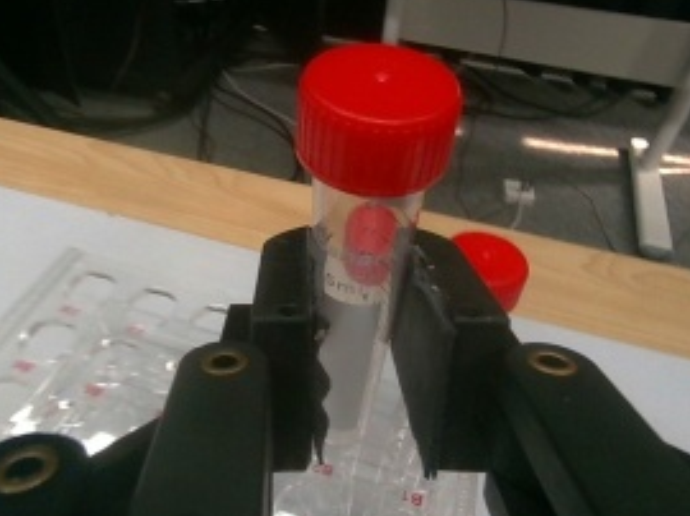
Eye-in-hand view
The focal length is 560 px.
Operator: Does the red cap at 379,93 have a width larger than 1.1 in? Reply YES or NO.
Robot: NO
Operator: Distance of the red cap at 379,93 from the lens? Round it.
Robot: It's about 6 cm away.
